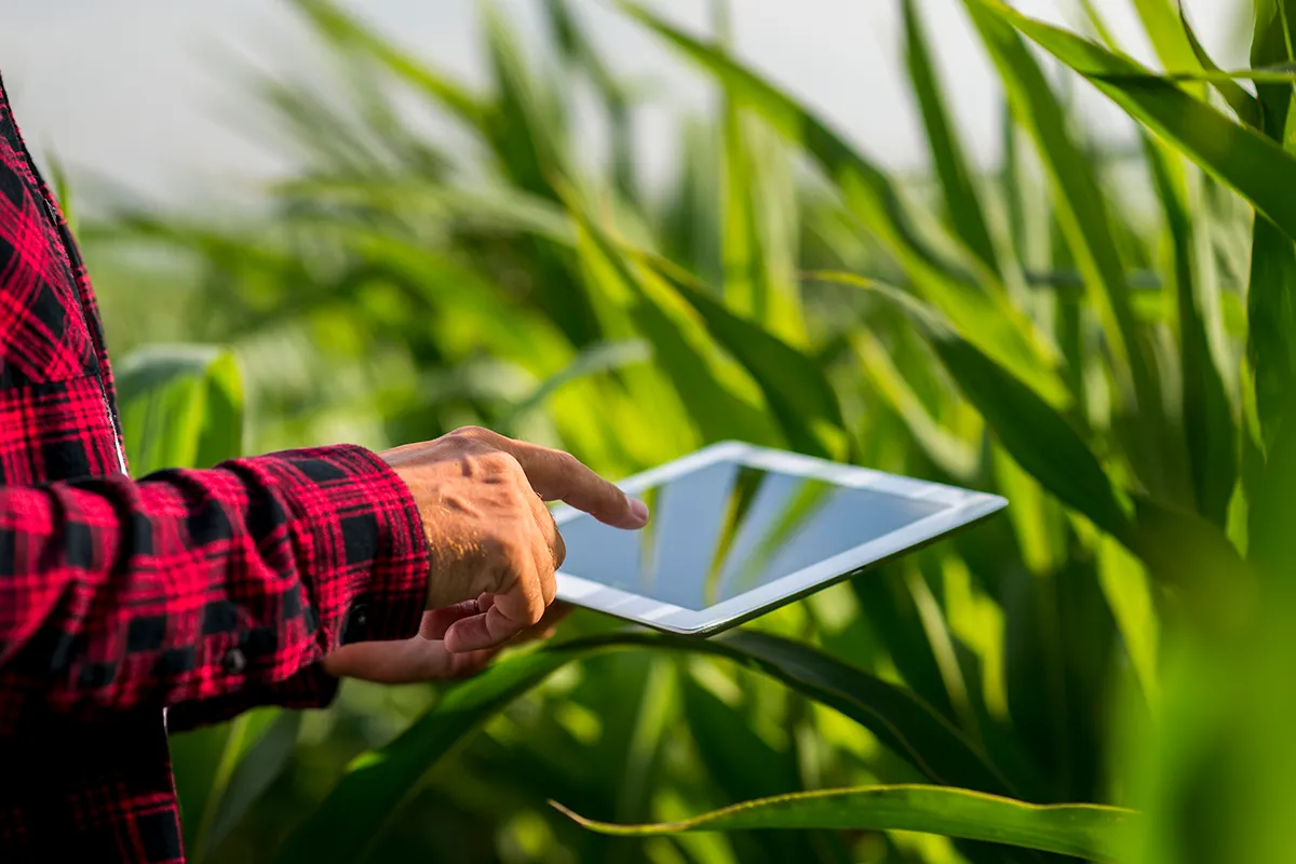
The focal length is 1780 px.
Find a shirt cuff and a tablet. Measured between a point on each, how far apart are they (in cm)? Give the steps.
Shirt cuff: at (356, 545), depth ≈ 79.6 cm
Tablet: at (747, 535), depth ≈ 101.2 cm
Difference in the image plane ≈ 18.7 cm
Depth difference = 101.2 - 79.6 = 21.6 cm
Distance = √(difference in the image plane² + depth difference²) = √(18.7² + 21.6²) = 28.6 cm
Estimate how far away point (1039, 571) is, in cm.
117.1
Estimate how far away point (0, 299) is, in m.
0.81
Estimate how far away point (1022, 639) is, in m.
1.16
